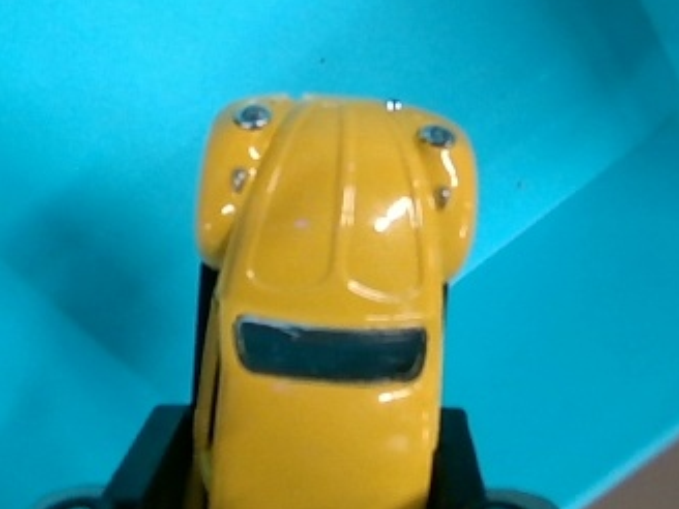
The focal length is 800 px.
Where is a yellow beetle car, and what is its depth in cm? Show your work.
Location: (334, 199)
Endpoints: (199, 369), (439, 382)
Size in the image = √((439 - 199)² + (382 - 369)²) = 240 px
True size ≈ 3.8 cm
Distance from the camera = focal length × true size / size in the image = 800 × 3.8 / 240 = 12.7 cm
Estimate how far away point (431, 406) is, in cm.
12.7
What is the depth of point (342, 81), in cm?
26.8
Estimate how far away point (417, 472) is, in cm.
12.5
